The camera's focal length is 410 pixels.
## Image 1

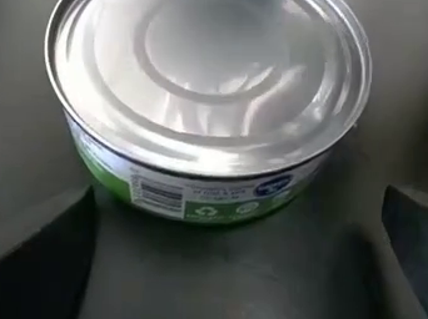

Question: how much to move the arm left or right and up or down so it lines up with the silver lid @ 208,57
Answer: Left 0.9 centimeters, up 3.8 centimeters

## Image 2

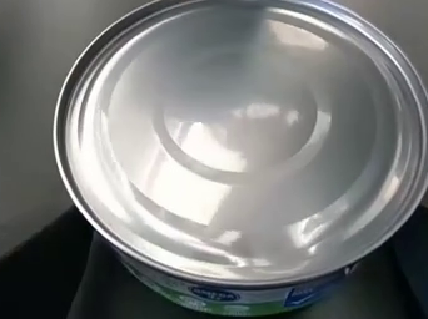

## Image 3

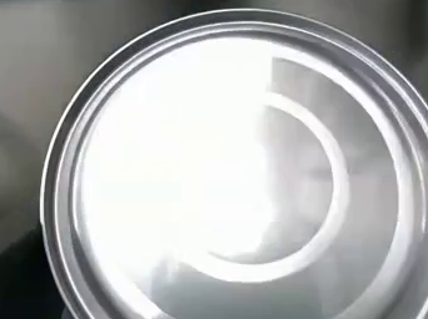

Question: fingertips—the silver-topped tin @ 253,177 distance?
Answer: Approx. 1.5 centimeters

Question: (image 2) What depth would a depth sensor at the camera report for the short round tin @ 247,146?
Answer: Approx. 10.0 centimeters

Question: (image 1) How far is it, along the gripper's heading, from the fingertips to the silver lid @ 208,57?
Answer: Approx. 0.5 centimeters

